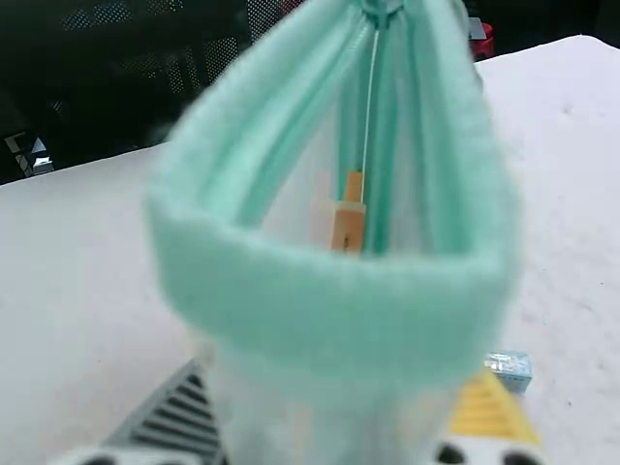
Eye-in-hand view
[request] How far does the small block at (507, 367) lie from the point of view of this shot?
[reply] 23.7 centimeters
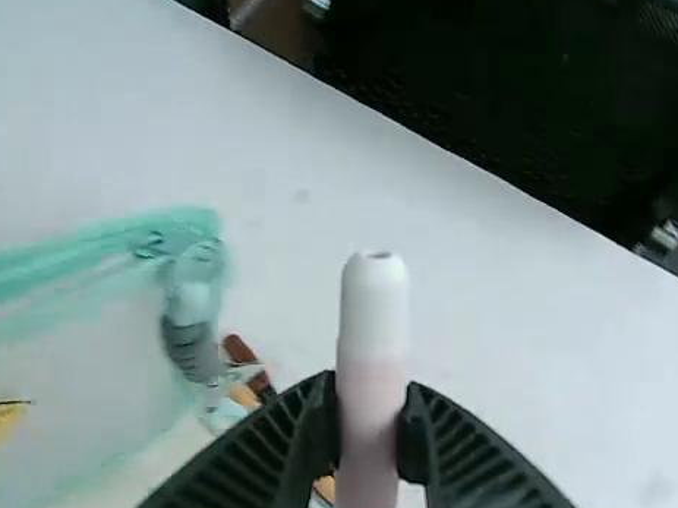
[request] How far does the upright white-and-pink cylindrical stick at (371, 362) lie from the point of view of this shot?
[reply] 12.7 centimeters
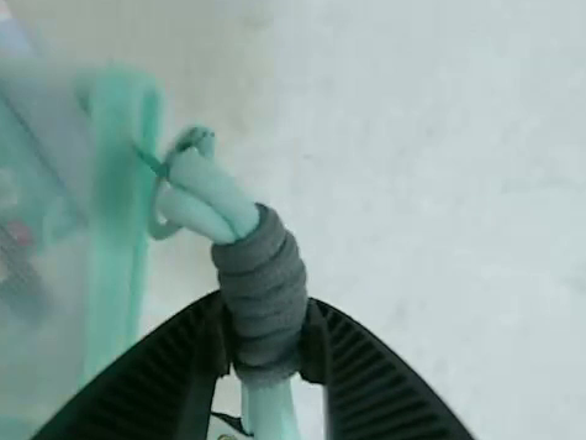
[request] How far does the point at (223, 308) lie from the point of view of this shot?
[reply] 12.4 centimeters
